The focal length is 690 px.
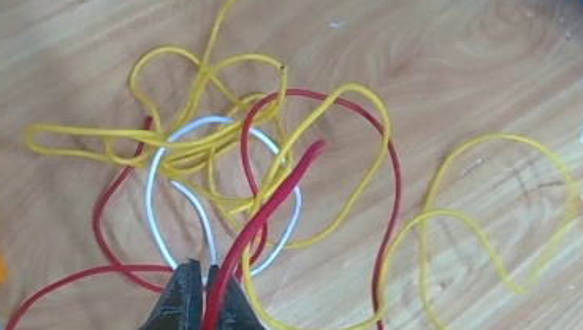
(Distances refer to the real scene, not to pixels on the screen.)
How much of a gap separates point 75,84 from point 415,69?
0.141m

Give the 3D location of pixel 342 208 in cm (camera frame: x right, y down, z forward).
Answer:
(1.9, 1.7, 27.3)

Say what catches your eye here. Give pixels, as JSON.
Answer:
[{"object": "red cable", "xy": [271, 208]}]

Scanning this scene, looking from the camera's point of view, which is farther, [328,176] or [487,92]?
[487,92]

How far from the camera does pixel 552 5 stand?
0.332 meters

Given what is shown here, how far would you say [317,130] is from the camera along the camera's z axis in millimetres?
267

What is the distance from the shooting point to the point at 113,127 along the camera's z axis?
22.7 cm

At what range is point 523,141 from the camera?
32.3 cm

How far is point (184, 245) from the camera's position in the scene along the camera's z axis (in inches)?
9.41

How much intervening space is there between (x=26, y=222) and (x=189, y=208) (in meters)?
0.057

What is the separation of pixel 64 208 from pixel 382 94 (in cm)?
13.5

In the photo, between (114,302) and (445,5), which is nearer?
(114,302)

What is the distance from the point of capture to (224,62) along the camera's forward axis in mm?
247

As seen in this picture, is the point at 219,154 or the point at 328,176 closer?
the point at 219,154

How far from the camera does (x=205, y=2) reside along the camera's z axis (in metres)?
0.244

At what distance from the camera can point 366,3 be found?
0.918 feet

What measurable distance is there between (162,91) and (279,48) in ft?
0.163

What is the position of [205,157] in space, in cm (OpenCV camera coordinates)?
(-3.1, -0.2, 24.3)
